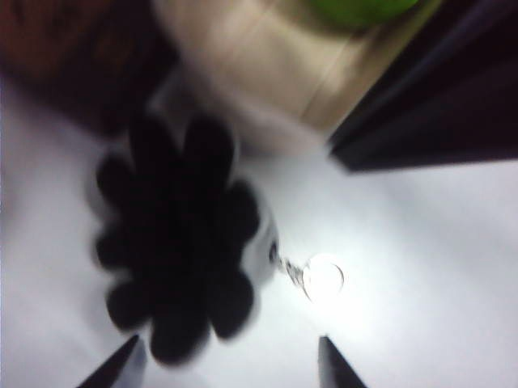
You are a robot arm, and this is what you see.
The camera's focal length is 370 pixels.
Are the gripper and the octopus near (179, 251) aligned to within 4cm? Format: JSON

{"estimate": true}

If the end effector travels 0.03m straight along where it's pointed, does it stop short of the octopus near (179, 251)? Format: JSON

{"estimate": true}

